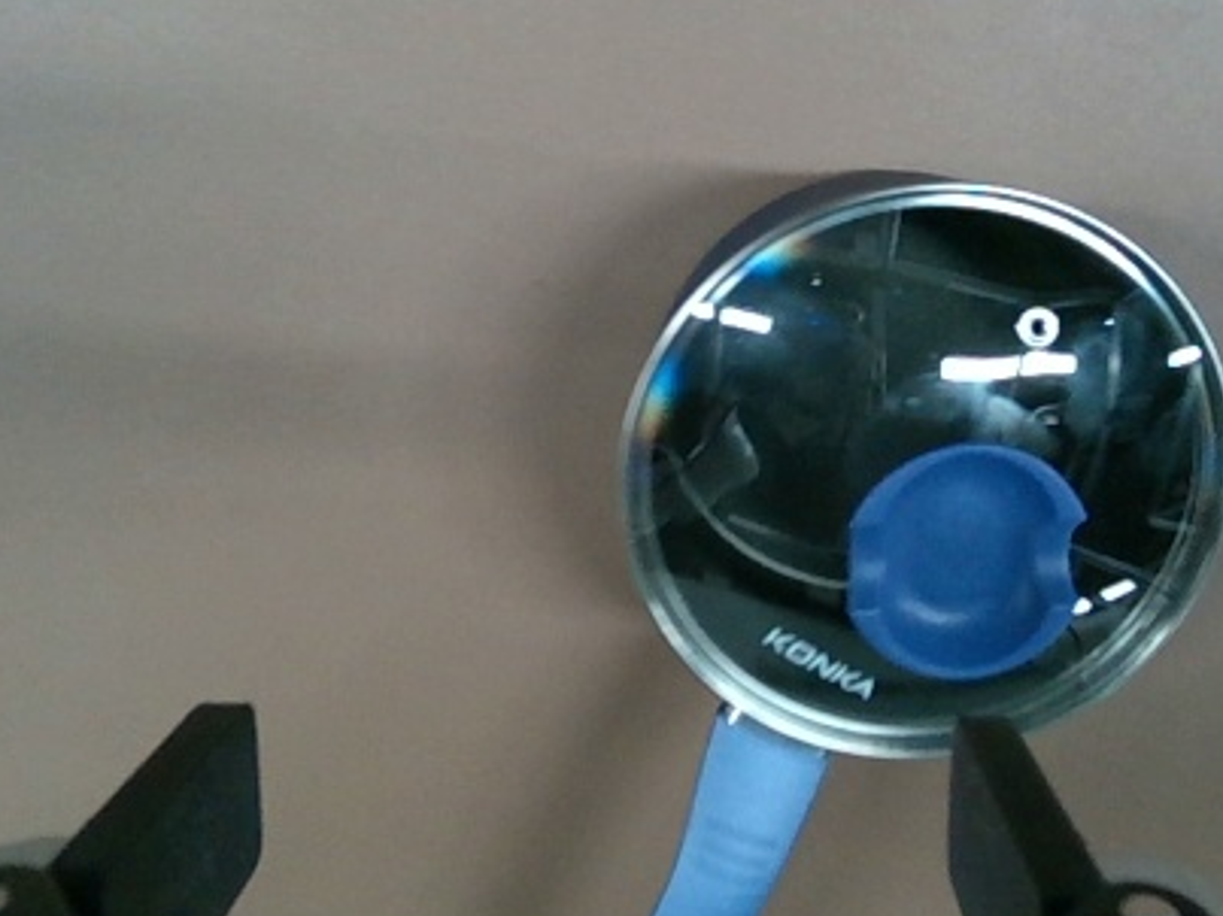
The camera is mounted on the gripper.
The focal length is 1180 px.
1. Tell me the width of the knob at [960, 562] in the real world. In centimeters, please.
Roughly 5.6 cm
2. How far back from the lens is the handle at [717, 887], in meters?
Roughly 0.356 m
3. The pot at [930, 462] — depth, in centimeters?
Roughly 27.8 cm
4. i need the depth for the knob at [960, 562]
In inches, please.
Roughly 11.3 in
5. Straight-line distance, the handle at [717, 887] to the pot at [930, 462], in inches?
Roughly 6.5 in
